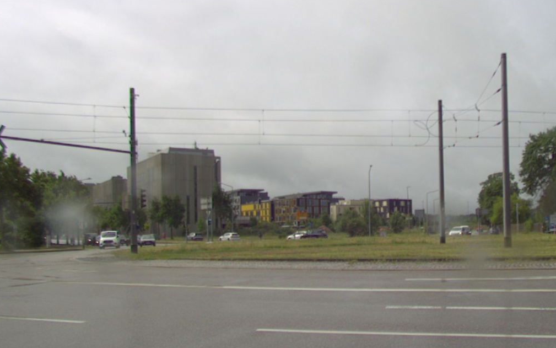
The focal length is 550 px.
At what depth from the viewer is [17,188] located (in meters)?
55.2

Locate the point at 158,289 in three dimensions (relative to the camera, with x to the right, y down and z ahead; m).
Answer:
(-2.69, 2.56, 12.72)

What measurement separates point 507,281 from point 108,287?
955 cm

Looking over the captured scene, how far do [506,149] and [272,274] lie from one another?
46.4 ft

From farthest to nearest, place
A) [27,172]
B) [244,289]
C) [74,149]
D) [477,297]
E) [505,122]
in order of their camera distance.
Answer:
[27,172] → [74,149] → [505,122] → [244,289] → [477,297]

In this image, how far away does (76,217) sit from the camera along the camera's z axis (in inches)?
3255

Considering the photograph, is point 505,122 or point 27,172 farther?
point 27,172

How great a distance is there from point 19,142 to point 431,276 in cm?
2335

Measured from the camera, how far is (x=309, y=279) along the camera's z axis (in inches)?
539

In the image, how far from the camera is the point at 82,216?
270ft

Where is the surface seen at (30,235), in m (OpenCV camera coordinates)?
(-31.47, 7.75, 73.96)

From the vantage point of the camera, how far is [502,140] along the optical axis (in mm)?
24352

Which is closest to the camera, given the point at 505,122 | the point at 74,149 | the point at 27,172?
the point at 505,122

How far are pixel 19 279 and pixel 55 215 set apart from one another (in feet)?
212

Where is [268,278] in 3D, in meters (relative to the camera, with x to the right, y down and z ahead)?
(-0.22, 2.66, 14.28)

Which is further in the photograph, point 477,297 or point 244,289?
point 244,289

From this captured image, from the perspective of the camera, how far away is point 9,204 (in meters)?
56.8

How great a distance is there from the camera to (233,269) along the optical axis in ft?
56.9

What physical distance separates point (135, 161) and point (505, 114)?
19119 mm

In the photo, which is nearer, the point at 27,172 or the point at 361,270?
the point at 361,270

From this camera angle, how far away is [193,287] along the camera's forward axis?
1319 cm

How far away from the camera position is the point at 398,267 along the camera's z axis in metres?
15.6

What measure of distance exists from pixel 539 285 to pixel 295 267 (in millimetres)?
7728
